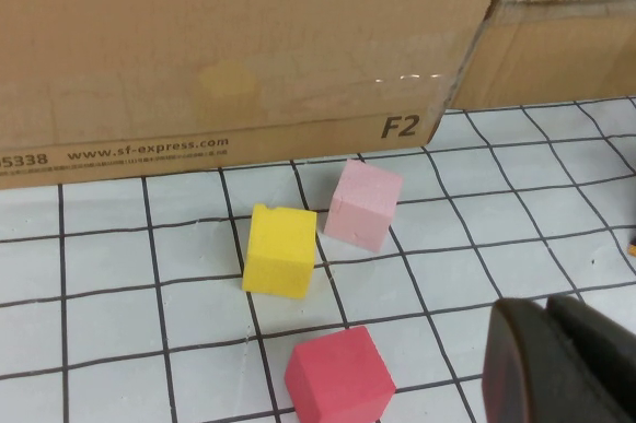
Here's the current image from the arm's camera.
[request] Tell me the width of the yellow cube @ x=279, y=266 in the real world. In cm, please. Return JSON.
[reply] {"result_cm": 3.7}
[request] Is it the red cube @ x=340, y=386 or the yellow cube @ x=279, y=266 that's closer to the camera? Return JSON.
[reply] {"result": "red cube"}
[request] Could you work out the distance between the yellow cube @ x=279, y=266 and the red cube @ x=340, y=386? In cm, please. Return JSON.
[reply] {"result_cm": 7.7}
